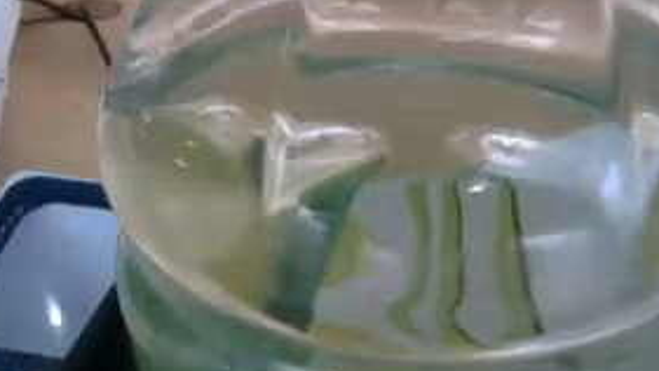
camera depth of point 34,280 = 10.5 inches
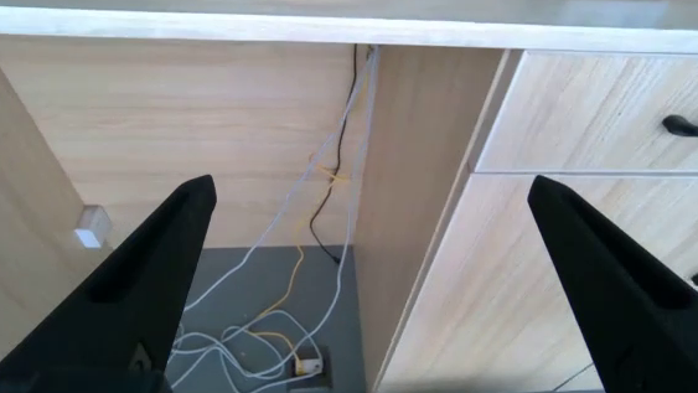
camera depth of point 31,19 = 10.1 inches
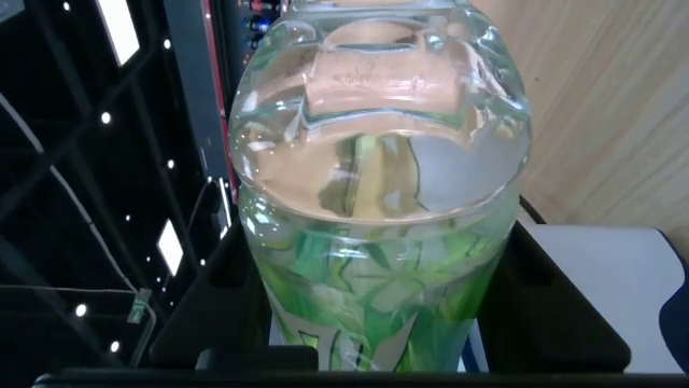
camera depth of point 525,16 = 11.8 inches
